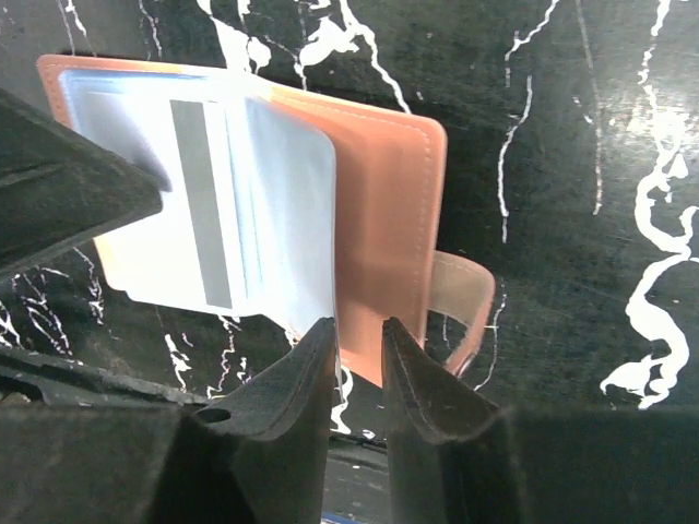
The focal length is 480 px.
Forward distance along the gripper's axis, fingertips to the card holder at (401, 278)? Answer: 1.0 inches.
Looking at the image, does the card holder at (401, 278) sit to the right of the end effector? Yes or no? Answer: Yes.
